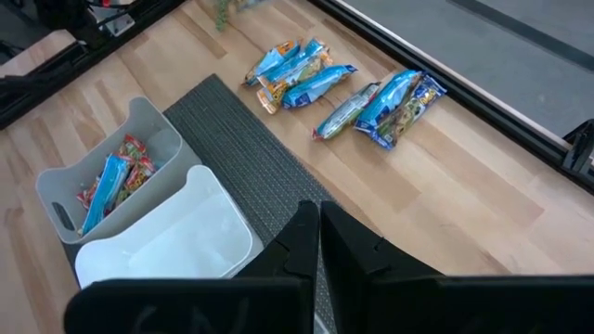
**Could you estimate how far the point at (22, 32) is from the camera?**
2021 mm.

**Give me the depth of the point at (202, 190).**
420 mm.

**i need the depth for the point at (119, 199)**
428 mm.

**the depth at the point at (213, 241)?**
414 mm.

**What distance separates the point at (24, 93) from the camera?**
589 mm.

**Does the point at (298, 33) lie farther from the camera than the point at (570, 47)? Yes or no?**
No.

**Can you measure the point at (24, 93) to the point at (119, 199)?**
375 mm.

